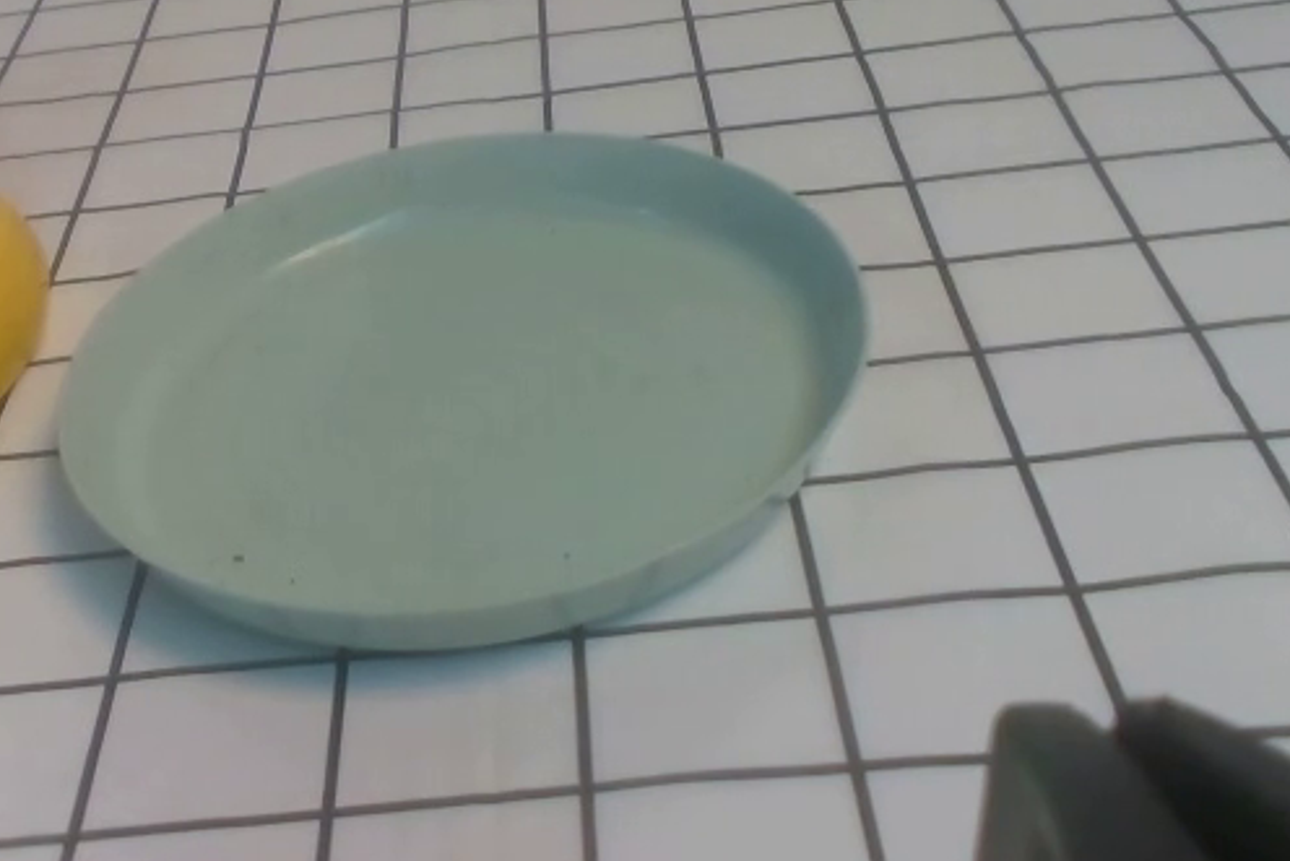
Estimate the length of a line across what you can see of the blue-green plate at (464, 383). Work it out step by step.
True size ~ 19.2 cm
Edges: (61, 451), (867, 336)
Size in the image = sqrt((867 - 61)**2 + (451 - 336)**2) = 814 px
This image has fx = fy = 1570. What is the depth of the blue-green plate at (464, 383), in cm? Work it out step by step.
Depth = focal length * true size / size in the image = 1570 * 19.2 / 814 = 37.0 cm
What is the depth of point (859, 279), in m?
0.383
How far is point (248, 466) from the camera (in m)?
0.384
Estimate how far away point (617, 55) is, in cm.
53.6
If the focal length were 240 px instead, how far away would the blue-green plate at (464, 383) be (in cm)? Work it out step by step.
Depth = focal length * true size / size in the image = 240 * 19.2 / 814 = 5.7 cm
